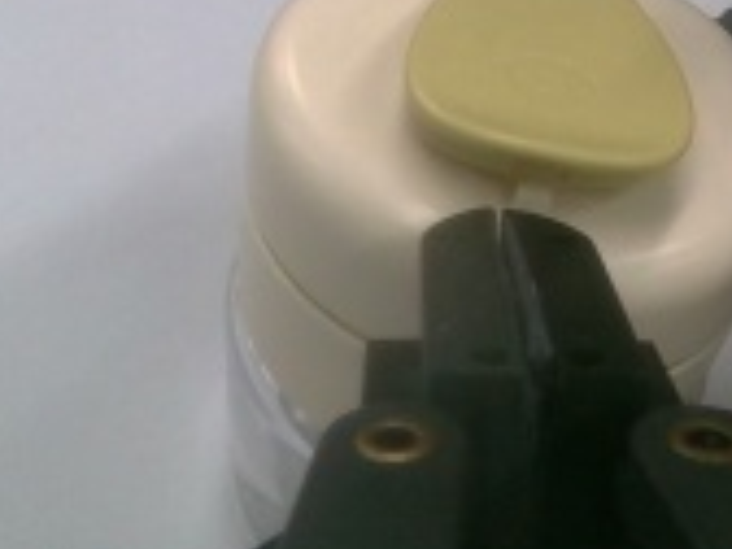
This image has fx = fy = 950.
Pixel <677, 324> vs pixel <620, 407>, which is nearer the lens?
Pixel <620, 407>.

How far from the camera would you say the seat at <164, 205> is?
No seat in view, so I can't say.

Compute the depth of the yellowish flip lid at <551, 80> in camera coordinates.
0.094 meters.

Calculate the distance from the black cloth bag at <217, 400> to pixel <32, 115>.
I can't see the black cloth bag here.

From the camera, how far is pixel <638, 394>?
0.077 meters.

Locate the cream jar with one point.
<355, 211>

